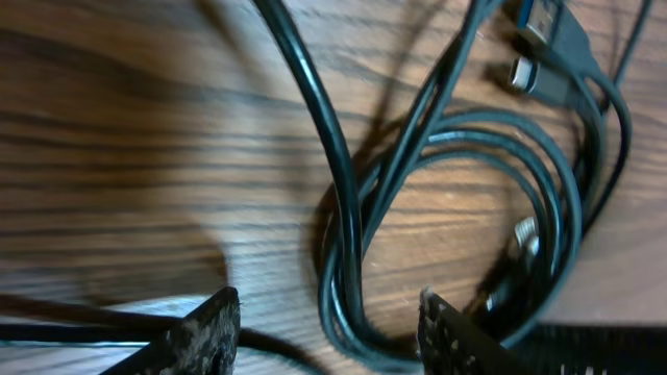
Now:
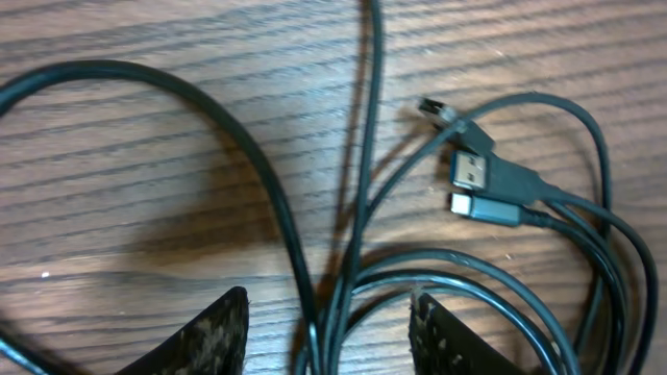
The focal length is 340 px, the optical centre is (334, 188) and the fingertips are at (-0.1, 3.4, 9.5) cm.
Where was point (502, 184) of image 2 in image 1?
[564, 44]
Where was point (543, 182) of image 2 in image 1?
[588, 56]
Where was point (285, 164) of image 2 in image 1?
out of view
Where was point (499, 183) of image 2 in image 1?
[562, 42]
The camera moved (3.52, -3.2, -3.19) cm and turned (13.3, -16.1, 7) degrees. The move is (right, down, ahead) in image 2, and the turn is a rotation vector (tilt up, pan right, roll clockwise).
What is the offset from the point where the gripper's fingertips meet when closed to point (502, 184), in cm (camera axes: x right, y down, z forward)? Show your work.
Match in image 1: (564, 44)
Lens distortion: small
With the camera's turn undone = (564, 44) rotated by (-13.3, 16.1, -7) degrees = (688, 69)
Parallax in x = 688 - 502 = 186 px
Pixels from centre = 688 - 334 = 354 px
Depth = (focal length * move right - pixels from centre * move ahead) / parallax = (340 * 3.52 - 354 * (-3.19)) / 186 = (1196.8 - (-1129.26)) / 186 = 2326.06 / 186 = 12.5 cm
Right of the camera = (x - centre x) * depth / focal length = (502 - 334) * 12.5 / 340 = 6.2 cm
Down from the camera = (y - centre y) * depth / focal length = (184 - 188) * 12.5 / 340 = -0.1 cm
From the fingertips = (right, down, depth) - fingertips = (6.2, -0.1, 12.5) - (-0.1, 3.4, 9.5) = (6.3, -3.5, 3.0) cm
Would closing now pinch that exact spot? no
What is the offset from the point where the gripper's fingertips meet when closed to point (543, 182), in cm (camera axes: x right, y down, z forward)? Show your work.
Match in image 1: (588, 56)
Lens distortion: small
With the camera's turn undone = (588, 56) rotated by (-13.3, 16.1, -7) degrees = (728, 74)
Parallax in x = 728 - 543 = 185 px
Pixels from centre = 728 - 334 = 394 px
Depth = (focal length * move right - pixels from centre * move ahead) / parallax = (340 * 3.52 - 394 * (-3.19)) / 185 = (1196.8 - (-1256.86)) / 185 = 2453.66 / 185 = 13.3 cm
Right of the camera = (x - centre x) * depth / focal length = (543 - 334) * 13.3 / 340 = 8.2 cm
Down from the camera = (y - centre y) * depth / focal length = (182 - 188) * 13.3 / 340 = -0.2 cm
From the fingertips = (right, down, depth) - fingertips = (8.2, -0.2, 13.3) - (-0.1, 3.4, 9.5) = (8.3, -3.6, 3.8) cm
Would closing now pinch that exact spot? no
